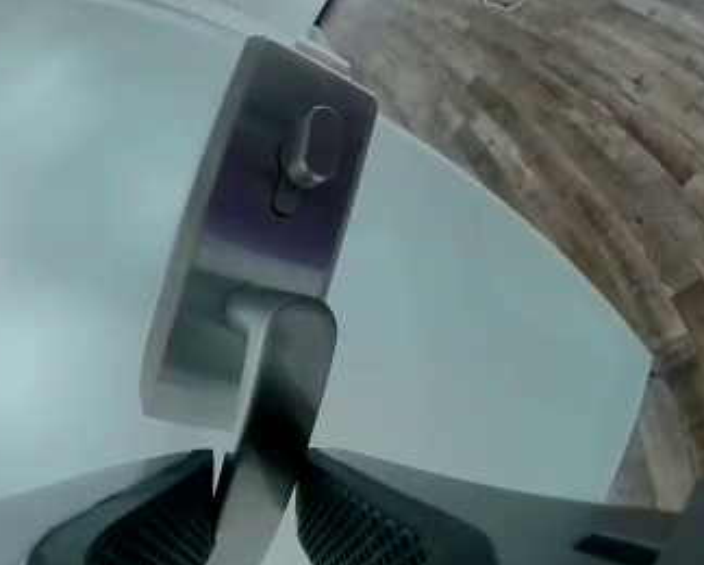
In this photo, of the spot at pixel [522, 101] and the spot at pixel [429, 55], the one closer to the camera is the spot at pixel [522, 101].
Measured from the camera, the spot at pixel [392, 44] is 223 centimetres away.
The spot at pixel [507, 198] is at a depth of 122 centimetres.
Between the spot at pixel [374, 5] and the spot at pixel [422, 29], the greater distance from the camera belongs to the spot at pixel [374, 5].
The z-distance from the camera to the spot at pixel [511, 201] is 121 centimetres.
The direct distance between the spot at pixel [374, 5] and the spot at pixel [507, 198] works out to 274 centimetres.
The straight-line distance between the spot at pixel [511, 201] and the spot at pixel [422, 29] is 155 centimetres.
